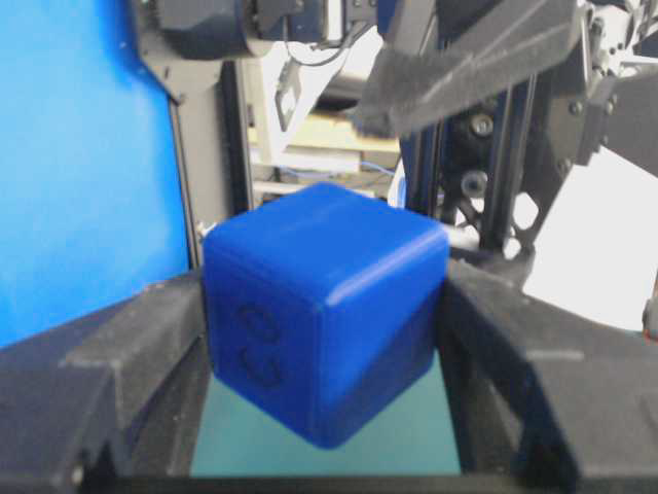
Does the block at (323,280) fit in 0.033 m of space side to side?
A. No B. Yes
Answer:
A
